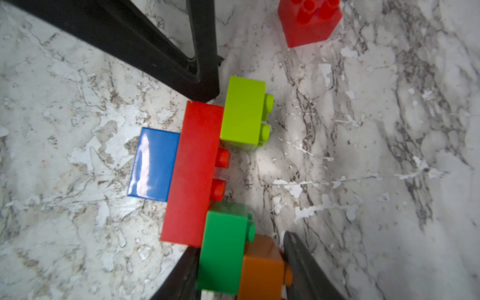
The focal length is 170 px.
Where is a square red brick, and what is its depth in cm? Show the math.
Position in the image: (309, 20)
Opposite edges: (281, 23), (338, 23)
Apparent size = 338 - 281 = 57 px
Actual size ~ 3.8 cm
Distance from the camera = focal length * actual size / apparent size = 170 * 3.8 / 57 = 11.3 cm
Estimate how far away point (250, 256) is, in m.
0.073
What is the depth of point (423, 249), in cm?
11.1
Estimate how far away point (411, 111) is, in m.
0.123
